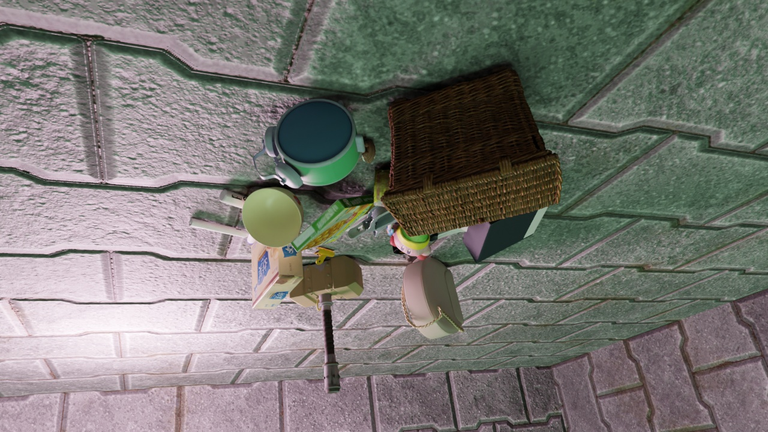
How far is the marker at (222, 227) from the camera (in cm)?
116.8
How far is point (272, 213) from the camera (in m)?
1.024
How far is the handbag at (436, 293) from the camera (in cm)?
148.2
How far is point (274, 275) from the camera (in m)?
1.161
